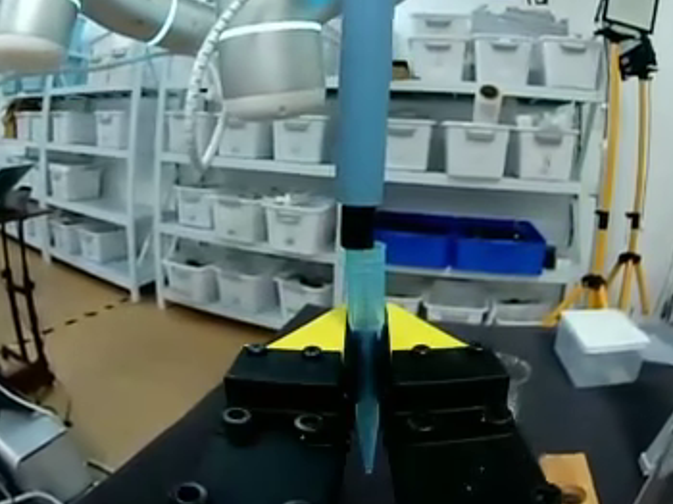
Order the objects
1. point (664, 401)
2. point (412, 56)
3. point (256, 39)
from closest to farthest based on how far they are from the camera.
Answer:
point (256, 39), point (664, 401), point (412, 56)

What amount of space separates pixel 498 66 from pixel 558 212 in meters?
0.967

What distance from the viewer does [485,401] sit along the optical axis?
8.5 centimetres

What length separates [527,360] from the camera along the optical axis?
1.765 feet

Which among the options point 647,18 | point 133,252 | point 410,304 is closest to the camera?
point 647,18

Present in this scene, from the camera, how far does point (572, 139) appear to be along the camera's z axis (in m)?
1.490

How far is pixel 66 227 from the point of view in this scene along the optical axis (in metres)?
2.670

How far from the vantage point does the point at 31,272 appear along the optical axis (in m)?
2.527

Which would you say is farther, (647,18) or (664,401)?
(647,18)

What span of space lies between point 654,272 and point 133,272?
3.250m

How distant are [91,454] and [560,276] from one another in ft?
6.751

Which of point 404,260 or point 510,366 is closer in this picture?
point 510,366

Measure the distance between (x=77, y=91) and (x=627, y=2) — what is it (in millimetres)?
3310

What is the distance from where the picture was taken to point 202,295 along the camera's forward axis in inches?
88.11

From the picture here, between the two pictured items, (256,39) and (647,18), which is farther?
(647,18)

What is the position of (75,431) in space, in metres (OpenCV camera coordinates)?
(-0.971, 0.738, 1.194)

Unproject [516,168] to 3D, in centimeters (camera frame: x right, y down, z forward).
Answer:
(80.7, -35.3, 166.9)

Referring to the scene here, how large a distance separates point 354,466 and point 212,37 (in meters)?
0.388

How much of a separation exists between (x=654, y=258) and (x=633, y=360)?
212.7 cm

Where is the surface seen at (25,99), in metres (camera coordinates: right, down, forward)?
(-3.060, -1.232, 2.873)

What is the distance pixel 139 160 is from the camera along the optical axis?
2519mm

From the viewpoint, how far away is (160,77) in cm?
208.1

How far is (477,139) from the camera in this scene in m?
1.564
